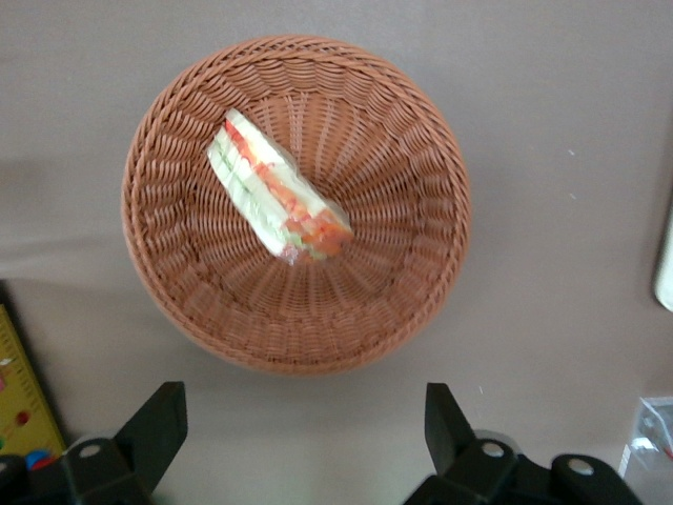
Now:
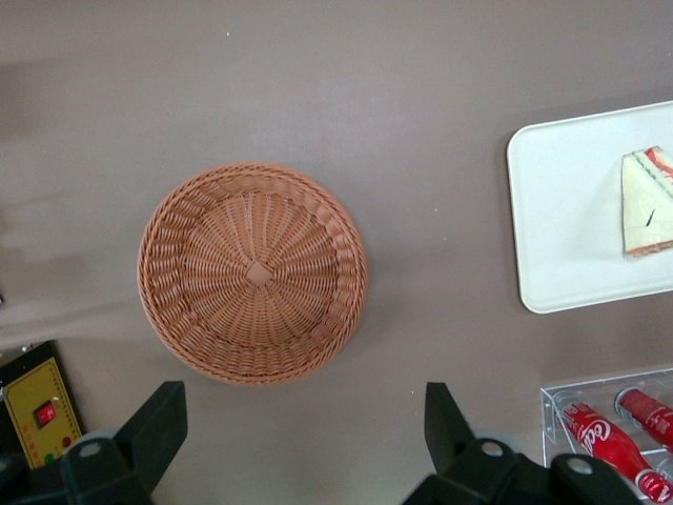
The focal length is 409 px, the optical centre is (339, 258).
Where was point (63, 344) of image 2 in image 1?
[17, 287]
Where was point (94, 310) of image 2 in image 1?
[58, 246]
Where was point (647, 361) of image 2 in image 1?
out of view
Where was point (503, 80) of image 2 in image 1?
out of view
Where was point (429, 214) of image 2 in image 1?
[560, 157]
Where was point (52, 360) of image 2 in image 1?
[1, 308]
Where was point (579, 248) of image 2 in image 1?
out of view
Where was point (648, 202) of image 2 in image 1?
out of view
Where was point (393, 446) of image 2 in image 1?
hidden
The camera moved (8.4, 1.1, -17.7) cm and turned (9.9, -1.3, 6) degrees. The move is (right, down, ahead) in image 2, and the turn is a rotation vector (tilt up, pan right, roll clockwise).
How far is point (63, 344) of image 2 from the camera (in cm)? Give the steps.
Match in image 1: (17, 287)
Lens distortion: small
Without the rotation = (17, 287) rotated by (-9.9, 1.3, -6) degrees = (30, 392)
Shift in y = 392 - 344 = 48 px
Pixels from centre = 392 - 258 = 134 px
Depth = (focal length * move down - pixels from centre * move ahead) / shift = (409 * 1.1 - 134 * (-17.7)) / 48 = (449.9 - (-2371.8)) / 48 = 2821.7 / 48 = 58.8 cm
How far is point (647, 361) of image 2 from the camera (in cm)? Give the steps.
Match in image 1: out of view, so can't triangulate
Depth: about 61.7 cm
